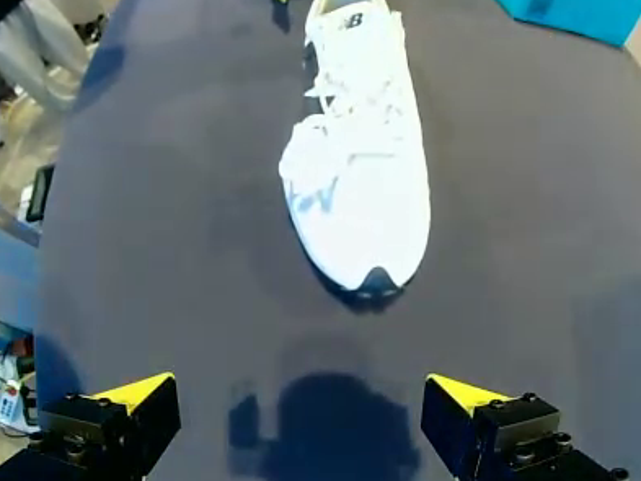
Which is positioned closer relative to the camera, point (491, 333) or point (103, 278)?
point (491, 333)

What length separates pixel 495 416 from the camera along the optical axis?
67mm

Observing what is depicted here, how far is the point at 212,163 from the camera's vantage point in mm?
298

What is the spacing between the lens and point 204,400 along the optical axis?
0.743 ft

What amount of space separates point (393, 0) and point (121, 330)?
0.515 metres

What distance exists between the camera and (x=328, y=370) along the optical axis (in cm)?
23.4

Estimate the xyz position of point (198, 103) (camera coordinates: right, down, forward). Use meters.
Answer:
(-0.127, -0.146, 0.326)

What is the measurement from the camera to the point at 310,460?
21.0cm

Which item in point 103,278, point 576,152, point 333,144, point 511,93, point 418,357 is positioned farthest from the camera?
point 511,93

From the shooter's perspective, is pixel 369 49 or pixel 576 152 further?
pixel 576 152

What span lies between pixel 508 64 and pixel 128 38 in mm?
530

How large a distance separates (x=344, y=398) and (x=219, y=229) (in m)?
0.166

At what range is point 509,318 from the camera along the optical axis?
0.793 feet

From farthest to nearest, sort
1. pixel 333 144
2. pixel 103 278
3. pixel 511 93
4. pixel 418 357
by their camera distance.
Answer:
1. pixel 511 93
2. pixel 103 278
3. pixel 418 357
4. pixel 333 144

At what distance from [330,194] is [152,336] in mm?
178

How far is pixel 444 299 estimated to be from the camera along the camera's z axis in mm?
250

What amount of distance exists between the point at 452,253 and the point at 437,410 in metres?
0.188

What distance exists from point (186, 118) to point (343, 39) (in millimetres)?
185

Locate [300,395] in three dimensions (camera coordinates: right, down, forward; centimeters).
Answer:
(-1.3, 11.1, 22.8)

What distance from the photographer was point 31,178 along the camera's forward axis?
1.255 m

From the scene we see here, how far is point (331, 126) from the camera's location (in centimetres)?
21.6

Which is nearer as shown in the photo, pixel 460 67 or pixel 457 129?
pixel 457 129

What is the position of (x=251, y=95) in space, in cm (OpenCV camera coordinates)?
(-6.9, -15.0, 32.6)
